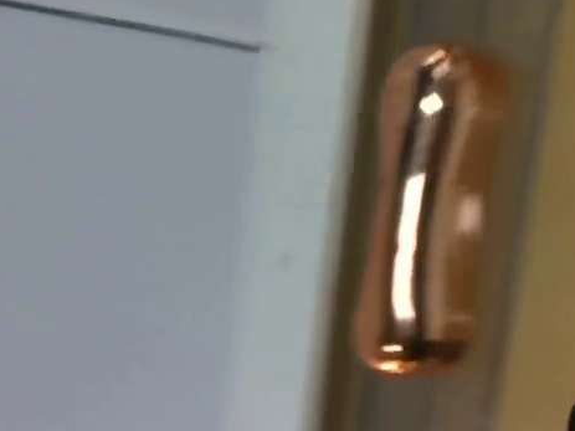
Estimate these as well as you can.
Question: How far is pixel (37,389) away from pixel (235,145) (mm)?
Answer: 159 millimetres

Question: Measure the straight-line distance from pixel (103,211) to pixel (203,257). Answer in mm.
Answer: 60 millimetres

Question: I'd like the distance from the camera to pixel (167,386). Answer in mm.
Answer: 426 millimetres

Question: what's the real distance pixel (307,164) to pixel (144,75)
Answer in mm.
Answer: 100 millimetres

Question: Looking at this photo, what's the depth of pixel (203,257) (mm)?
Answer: 405 millimetres

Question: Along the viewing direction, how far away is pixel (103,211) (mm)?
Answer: 372 millimetres

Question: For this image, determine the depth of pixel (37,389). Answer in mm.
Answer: 392 millimetres

